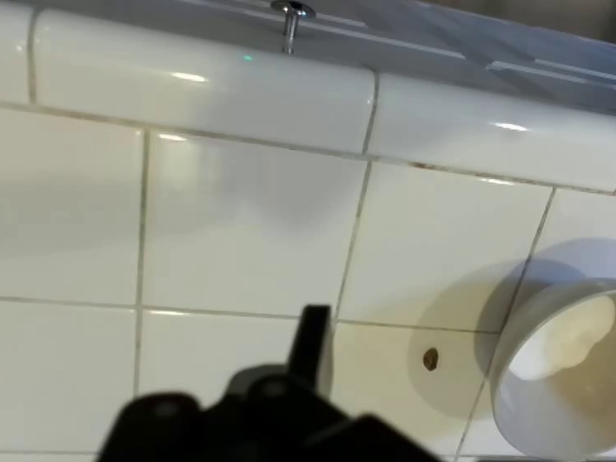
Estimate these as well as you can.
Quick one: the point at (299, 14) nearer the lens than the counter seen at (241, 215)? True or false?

false

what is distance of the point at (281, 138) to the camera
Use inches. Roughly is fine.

Close to 12 inches.

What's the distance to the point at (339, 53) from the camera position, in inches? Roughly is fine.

About 13 inches from the camera.

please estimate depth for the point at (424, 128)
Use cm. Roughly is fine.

Depth: 32 centimeters.

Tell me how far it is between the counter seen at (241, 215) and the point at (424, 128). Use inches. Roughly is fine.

Close to 4 inches.

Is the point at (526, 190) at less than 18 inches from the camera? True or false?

true

